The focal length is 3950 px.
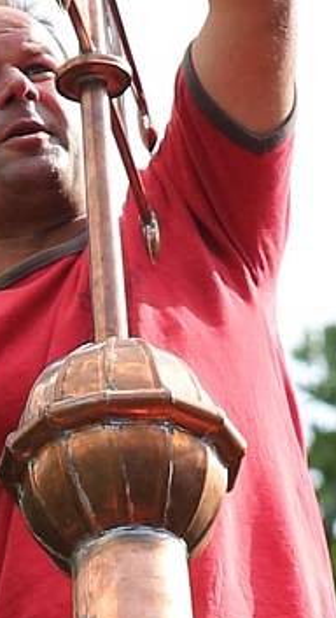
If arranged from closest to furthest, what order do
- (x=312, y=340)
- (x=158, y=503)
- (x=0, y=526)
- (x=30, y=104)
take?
1. (x=158, y=503)
2. (x=0, y=526)
3. (x=30, y=104)
4. (x=312, y=340)

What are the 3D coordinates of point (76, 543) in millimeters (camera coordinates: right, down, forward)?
(-83, 212, 3571)

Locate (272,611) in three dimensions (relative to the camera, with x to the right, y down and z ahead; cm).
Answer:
(14, 40, 526)

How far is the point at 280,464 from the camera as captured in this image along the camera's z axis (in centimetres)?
560

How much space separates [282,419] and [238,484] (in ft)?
1.15

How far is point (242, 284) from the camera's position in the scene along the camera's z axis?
6009mm

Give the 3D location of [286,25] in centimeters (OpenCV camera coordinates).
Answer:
(17, -42, 583)

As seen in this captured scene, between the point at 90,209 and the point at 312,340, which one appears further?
the point at 312,340

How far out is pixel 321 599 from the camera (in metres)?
5.46

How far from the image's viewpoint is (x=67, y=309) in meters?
6.01

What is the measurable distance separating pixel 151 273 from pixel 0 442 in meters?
0.33

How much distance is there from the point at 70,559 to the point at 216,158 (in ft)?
7.78

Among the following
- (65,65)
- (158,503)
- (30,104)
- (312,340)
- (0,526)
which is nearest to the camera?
(158,503)

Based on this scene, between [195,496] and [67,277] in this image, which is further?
[67,277]

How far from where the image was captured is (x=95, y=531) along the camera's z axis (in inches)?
139

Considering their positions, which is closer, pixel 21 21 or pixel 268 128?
pixel 268 128

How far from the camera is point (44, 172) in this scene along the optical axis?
277 inches

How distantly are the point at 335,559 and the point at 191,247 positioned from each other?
2546 cm

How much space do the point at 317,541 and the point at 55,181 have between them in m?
1.51

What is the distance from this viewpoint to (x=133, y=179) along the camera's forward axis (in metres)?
4.67

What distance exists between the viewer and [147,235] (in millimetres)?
4805

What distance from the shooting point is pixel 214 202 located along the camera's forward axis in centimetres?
601

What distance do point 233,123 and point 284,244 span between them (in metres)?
0.42
